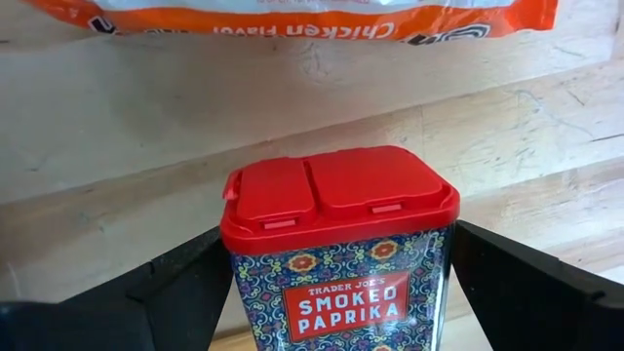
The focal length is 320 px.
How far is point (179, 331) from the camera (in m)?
0.071
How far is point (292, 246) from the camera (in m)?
0.080
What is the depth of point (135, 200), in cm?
11.6
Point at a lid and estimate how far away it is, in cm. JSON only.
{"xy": [335, 195], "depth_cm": 8.6}
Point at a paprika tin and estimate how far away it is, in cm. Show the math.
Location: (339, 243)
Edges: (227, 248), (449, 248)
Span in the image = 449 - 227 = 222 px
Actual span ≈ 6.1 cm
Distance from the camera = focal length · actual span / span in the image = 320 · 6.1 / 222 = 8.8 cm
